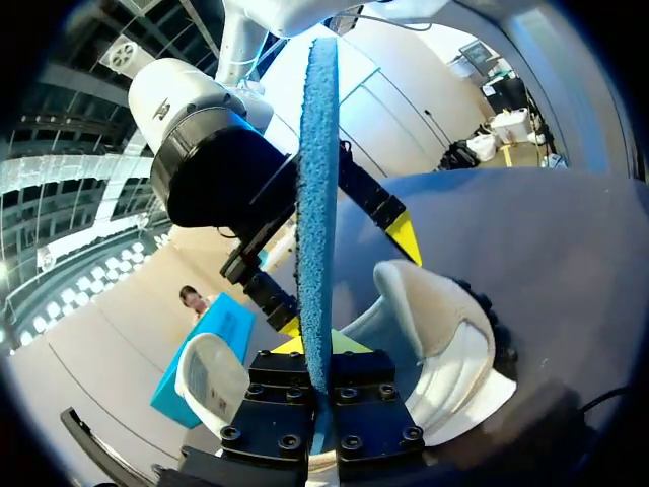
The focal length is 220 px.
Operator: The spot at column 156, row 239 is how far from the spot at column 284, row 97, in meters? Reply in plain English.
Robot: Straight-line distance, the spot at column 284, row 97 to the spot at column 156, row 239: 5.46 meters.
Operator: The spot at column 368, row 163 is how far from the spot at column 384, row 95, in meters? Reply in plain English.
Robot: Straight-line distance, the spot at column 384, row 95 to the spot at column 368, row 163: 0.80 meters.
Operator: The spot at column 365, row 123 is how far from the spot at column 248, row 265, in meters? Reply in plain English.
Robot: Straight-line distance, the spot at column 248, row 265 to the spot at column 365, row 123: 2.17 meters.
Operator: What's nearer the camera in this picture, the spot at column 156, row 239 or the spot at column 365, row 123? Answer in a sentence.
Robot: Of the spot at column 156, row 239 and the spot at column 365, row 123, the one in front from the camera's view is the spot at column 365, row 123.
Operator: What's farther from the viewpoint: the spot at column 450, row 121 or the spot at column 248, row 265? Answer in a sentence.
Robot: Measured from the camera, the farther of the spot at column 450, row 121 and the spot at column 248, row 265 is the spot at column 450, row 121.
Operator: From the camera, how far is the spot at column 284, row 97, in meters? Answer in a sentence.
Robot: The spot at column 284, row 97 has a depth from the camera of 1.36 meters.
